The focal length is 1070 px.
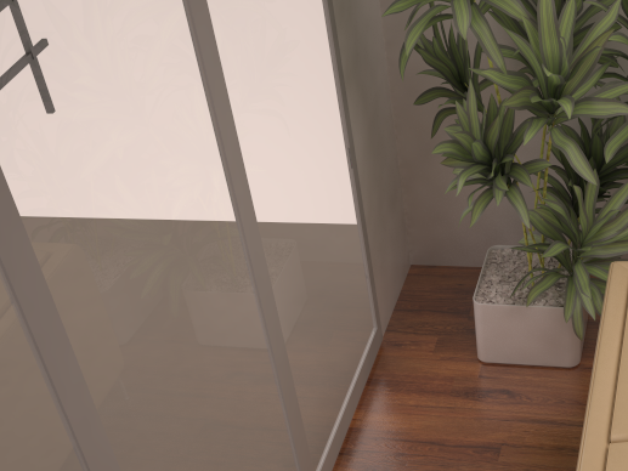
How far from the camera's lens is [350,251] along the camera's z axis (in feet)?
13.7

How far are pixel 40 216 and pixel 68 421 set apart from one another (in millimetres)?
436

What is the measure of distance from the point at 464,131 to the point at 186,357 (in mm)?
1453

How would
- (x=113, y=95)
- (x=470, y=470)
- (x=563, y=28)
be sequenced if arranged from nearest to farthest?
(x=113, y=95) → (x=563, y=28) → (x=470, y=470)

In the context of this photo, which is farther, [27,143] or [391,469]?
[391,469]

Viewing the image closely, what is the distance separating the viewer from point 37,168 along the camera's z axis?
218 cm

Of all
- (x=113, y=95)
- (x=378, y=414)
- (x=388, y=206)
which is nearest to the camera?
(x=113, y=95)

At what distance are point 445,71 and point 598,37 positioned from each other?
2.27 ft

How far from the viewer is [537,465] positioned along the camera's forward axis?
3889 millimetres

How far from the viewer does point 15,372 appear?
2093mm

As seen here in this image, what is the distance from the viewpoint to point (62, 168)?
227cm

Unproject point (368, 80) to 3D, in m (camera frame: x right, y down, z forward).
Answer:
(0.22, -0.60, 4.38)

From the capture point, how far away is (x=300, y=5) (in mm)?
3602

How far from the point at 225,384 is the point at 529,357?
1.72 meters

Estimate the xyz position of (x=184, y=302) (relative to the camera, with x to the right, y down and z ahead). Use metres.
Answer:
(-0.34, 0.18, 2.80)

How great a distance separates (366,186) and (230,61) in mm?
1414

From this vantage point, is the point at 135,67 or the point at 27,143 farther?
the point at 135,67

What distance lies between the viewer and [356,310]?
14.1 ft

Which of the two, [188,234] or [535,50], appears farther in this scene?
[535,50]

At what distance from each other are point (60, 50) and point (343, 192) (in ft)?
6.32

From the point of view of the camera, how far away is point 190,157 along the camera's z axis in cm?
283

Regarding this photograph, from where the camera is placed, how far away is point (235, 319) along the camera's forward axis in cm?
312

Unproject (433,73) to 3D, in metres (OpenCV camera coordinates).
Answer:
(0.44, -0.59, 4.09)
